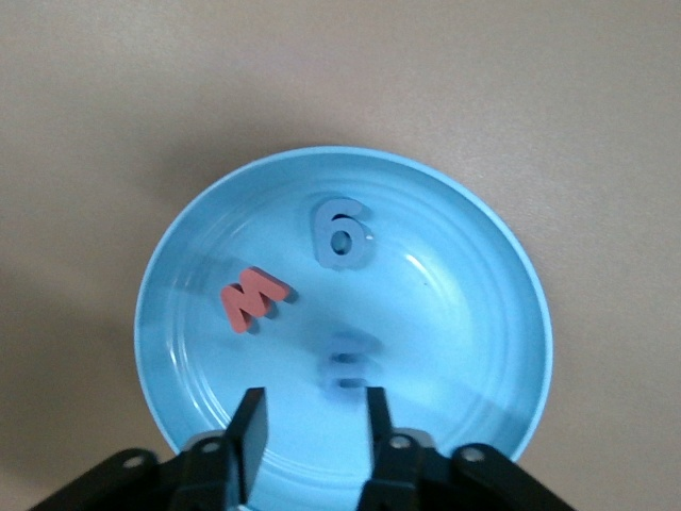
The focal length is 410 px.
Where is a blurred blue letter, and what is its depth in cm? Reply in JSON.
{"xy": [350, 363], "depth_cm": 21.3}
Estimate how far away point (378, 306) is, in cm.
20.7
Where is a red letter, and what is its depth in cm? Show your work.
Position in the image: (256, 299)
Opposite edges: (227, 315), (274, 277)
Size in pixels = √((274 - 227)² + (315 - 277)²) = 60 px
True size ≈ 3.2 cm
Depth = focal length · true size / size in pixels = 410 · 3.2 / 60 = 21.9 cm
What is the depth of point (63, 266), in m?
0.222
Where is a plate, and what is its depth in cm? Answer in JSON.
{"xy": [468, 320], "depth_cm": 20.3}
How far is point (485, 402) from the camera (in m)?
0.206
